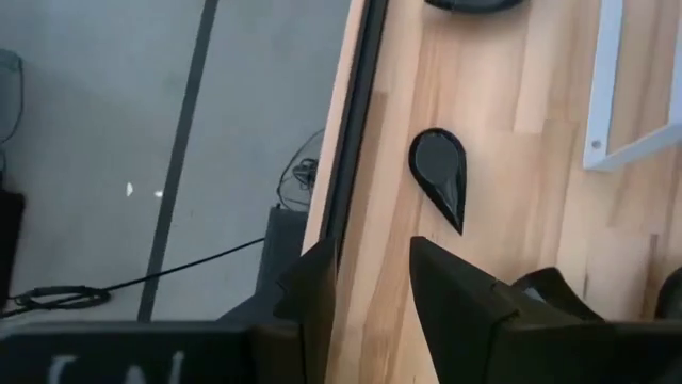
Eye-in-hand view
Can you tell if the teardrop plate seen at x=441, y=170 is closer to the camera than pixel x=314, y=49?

yes

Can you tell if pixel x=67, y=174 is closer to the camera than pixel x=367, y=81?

no

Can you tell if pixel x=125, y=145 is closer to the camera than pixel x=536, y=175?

no

